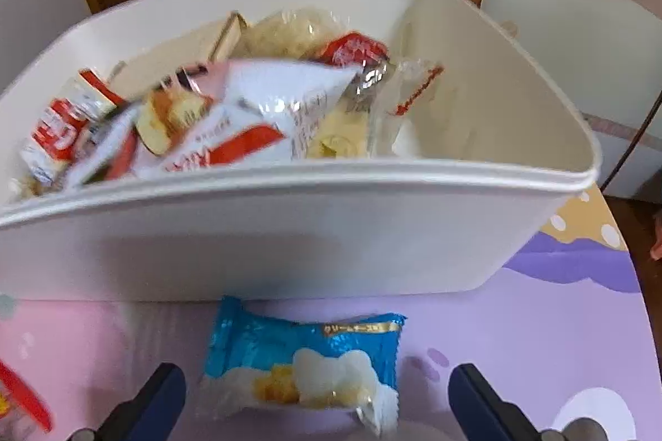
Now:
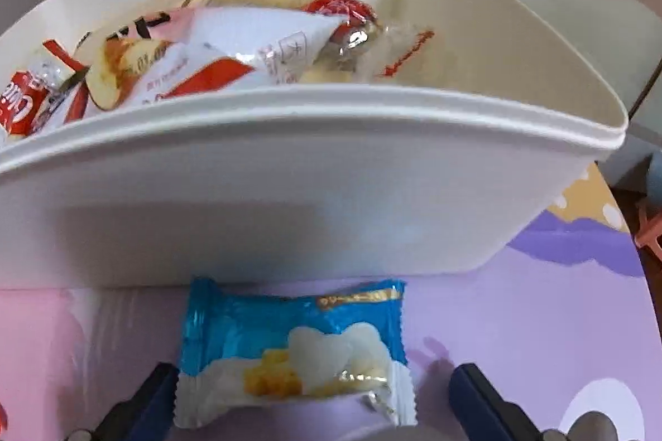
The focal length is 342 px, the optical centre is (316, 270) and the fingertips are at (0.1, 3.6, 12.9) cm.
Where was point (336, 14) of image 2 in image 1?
[352, 58]
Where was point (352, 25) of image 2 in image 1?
[367, 67]
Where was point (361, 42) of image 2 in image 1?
[376, 81]
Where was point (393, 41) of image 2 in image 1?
[405, 78]
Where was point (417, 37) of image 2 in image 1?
[427, 74]
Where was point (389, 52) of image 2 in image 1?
[401, 90]
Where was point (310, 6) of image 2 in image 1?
[328, 47]
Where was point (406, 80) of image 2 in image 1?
[414, 121]
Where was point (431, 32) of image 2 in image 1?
[440, 68]
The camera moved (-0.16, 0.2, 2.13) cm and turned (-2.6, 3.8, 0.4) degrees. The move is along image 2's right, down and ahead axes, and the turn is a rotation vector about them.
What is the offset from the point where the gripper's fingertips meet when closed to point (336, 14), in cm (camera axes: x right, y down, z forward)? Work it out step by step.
Match in image 1: (352, 58)
Lens distortion: too large to triangulate
Estimated depth ≈ 13.5 cm
Right of the camera ≈ 1.0 cm
Down from the camera ≈ -12.8 cm
From the fingertips = (right, down, depth) - fingertips = (1.0, -12.8, 13.5) - (0.1, 3.6, 12.9) = (0.9, -16.4, 0.6) cm
Between the fingers? no
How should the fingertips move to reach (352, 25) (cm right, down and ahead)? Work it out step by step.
Match in image 1: (367, 67)
Lens distortion: too large to triangulate
Estimated depth ≈ 13.6 cm
Right of the camera ≈ 1.8 cm
Down from the camera ≈ -12.1 cm
From the fingertips = (right, down, depth) - fingertips = (1.8, -12.1, 13.6) - (0.1, 3.6, 12.9) = (1.7, -15.7, 0.7) cm
Between the fingers? no
